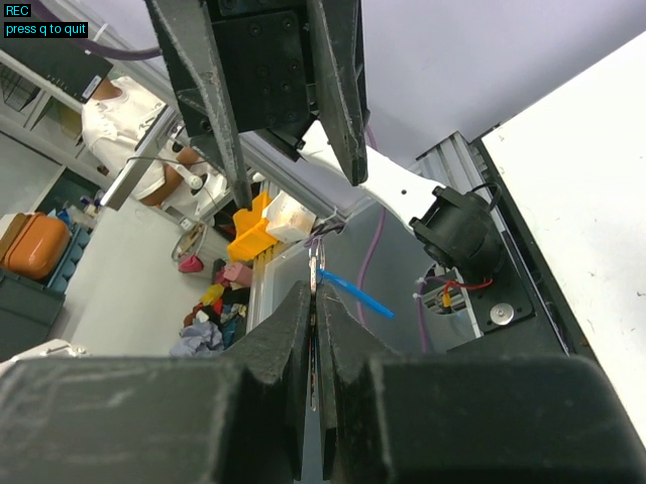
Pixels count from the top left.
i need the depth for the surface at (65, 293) about 2019 mm
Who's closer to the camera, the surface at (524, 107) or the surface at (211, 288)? the surface at (524, 107)
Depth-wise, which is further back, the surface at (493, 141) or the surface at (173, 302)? the surface at (173, 302)
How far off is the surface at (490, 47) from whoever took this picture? about 630 mm
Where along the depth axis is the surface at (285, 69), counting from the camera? about 189 mm
